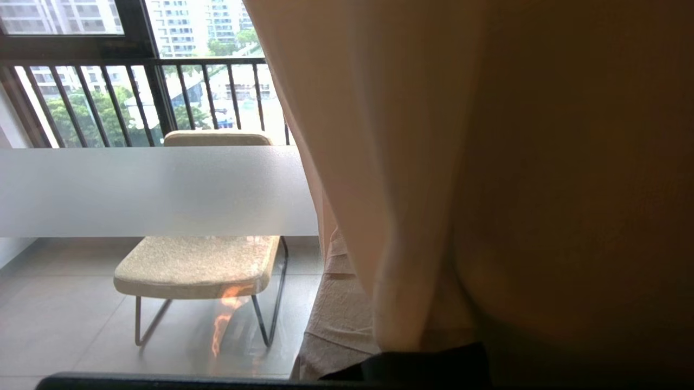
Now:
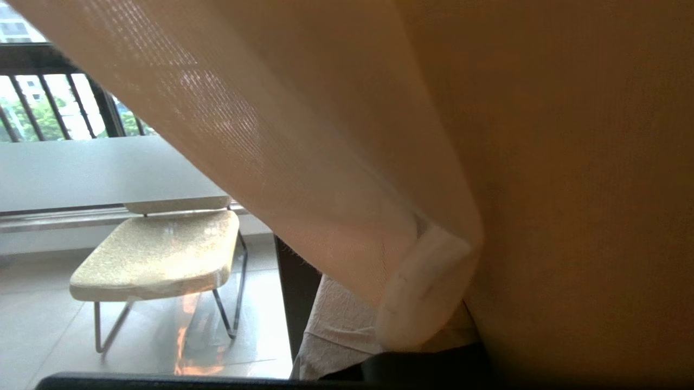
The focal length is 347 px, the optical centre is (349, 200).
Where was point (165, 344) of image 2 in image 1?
[201, 343]
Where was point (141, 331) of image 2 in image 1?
[179, 328]
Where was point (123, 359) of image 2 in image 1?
[160, 355]
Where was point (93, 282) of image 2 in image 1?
[136, 276]
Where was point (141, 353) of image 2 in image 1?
[177, 351]
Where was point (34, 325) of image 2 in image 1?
[83, 310]
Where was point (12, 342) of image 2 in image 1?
[63, 323]
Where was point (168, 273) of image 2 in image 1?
[209, 274]
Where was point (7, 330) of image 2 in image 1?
[60, 311]
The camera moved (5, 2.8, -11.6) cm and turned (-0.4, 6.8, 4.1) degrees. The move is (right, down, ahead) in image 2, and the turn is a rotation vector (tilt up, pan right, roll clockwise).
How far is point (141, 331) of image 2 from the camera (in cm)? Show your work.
Match in image 1: (179, 328)
Lens distortion: small
Corrected for the turn = (179, 328) rotated by (0.4, -6.8, -4.1) degrees = (136, 348)
Parallax in y = 348 - 331 = 17 px
Pixels from centre = 348 - 200 = 148 px
Depth = (focal length * move down - pixels from centre * move ahead) / parallax = (347 * 2.8 - 148 * (-11.6)) / 17 = (971.6 - (-1716.8)) / 17 = 2688.4 / 17 = 158.1 cm
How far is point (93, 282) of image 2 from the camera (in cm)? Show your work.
Match in image 1: (136, 276)
Lens distortion: small
Corrected for the turn = (136, 276) rotated by (0.4, -6.8, -4.1) degrees = (82, 298)
Parallax in y = 298 - 282 = 16 px
Pixels from centre = 298 - 200 = 98 px
Depth = (focal length * move down - pixels from centre * move ahead) / parallax = (347 * 2.8 - 98 * (-11.6)) / 16 = (971.6 - (-1136.8)) / 16 = 2108.4 / 16 = 131.8 cm
